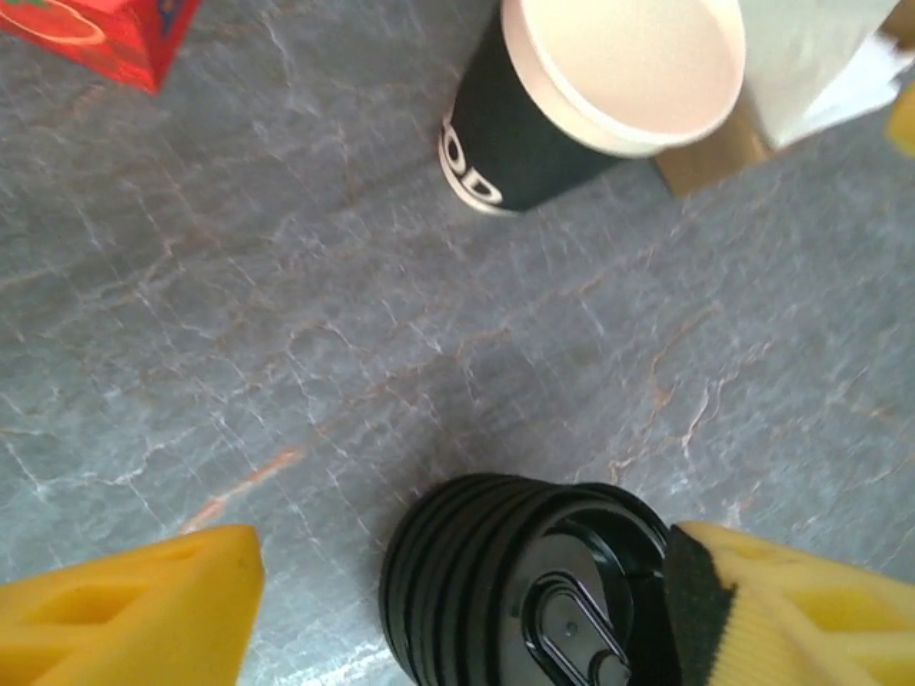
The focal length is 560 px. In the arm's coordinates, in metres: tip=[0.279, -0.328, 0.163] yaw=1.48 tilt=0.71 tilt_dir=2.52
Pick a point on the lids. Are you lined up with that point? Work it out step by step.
Lids: pixel (529, 586)
Where the gripper would land, going straight down: (315, 481)
Error right in the image ≈ 0.056 m
Error up in the image ≈ -0.030 m
Image right, in the arm's axes = (cos(yaw), sin(yaw)) = (cos(1.48), sin(1.48)) = (0.091, 0.996)
Image up, in the arm's axes = (-sin(yaw), cos(yaw)) = (-0.996, 0.091)
Move = error right * image right + error up * image up = 0.056 * (0.091, 0.996) + (-0.030) * (-0.996, 0.091) = (0.035, 0.053) m
Goal = tip + move = (0.279, -0.328) + (0.035, 0.053) = (0.314, -0.275) m
Length of the move = sqrt(0.035^2 + 0.053^2) = 0.064 m
Lined up (within 0.02 m)? 0.064 >= 0.02, so no
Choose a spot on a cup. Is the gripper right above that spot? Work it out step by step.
Cup: pixel (572, 100)
Where the gripper would land, going straight down: (315, 481)
Error right in the image ≈ 0.054 m
Error up in the image ≈ 0.115 m
Image right, in the arm's axes = (cos(yaw), sin(yaw)) = (cos(1.48), sin(1.48)) = (0.091, 0.996)
Image up, in the arm's axes = (-sin(yaw), cos(yaw)) = (-0.996, 0.091)
Move = error right * image right + error up * image up = 0.054 * (0.091, 0.996) + 0.115 * (-0.996, 0.091) = (-0.110, 0.064) m
Goal = tip + move = (0.279, -0.328) + (-0.110, 0.064) = (0.169, -0.264) m
Length of the move = sqrt((-0.110)^2 + 0.064^2) = 0.127 m
Lined up (within 0.02 m)? 0.127 >= 0.02, so no
